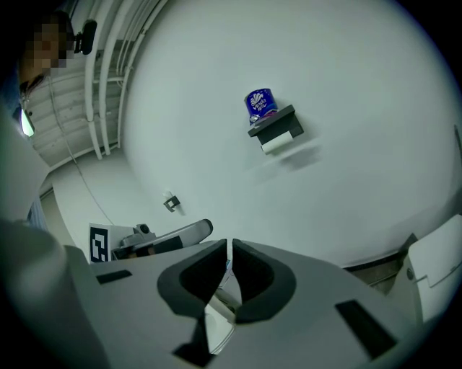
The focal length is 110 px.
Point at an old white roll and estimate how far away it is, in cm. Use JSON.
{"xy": [281, 140], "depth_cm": 30.9}
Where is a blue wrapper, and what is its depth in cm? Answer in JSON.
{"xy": [260, 106], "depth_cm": 28.7}
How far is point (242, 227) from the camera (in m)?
0.732
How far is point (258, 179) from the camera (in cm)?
51.4
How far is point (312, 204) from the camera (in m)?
0.423
